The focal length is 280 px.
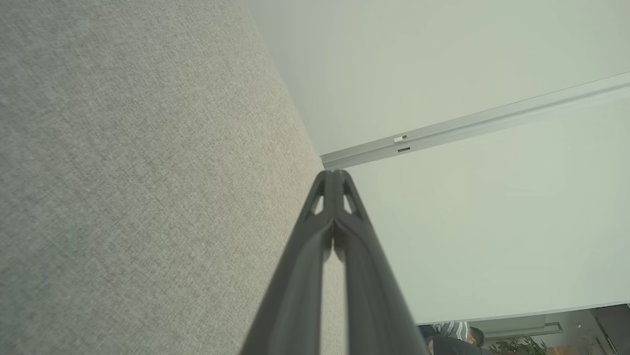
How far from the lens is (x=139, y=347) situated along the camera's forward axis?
0.14 m

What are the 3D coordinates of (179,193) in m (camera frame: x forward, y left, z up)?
(0.180, 0.087, -0.010)

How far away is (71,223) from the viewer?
12.6 cm

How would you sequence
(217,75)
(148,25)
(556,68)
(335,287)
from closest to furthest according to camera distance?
1. (148,25)
2. (217,75)
3. (335,287)
4. (556,68)

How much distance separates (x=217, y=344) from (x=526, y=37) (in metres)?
0.73

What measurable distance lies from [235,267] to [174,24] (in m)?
0.19

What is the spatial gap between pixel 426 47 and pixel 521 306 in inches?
42.05

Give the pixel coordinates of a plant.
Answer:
(522, 351)

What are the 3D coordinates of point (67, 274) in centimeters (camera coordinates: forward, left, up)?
(12.2, 10.9, -4.3)

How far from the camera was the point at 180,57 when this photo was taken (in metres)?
0.20

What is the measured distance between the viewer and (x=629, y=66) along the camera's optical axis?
1.700 ft

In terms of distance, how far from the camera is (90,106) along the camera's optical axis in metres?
0.14

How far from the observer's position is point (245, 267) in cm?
22.0

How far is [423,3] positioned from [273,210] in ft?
1.76

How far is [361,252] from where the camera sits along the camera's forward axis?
0.07 meters

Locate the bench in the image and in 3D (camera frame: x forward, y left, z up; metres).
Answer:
[103,168], at (0.142, 0.109, 0.005)

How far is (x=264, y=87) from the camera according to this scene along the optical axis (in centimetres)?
31.8

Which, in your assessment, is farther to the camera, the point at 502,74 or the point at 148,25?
the point at 502,74

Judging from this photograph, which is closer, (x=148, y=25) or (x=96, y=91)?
(x=96, y=91)
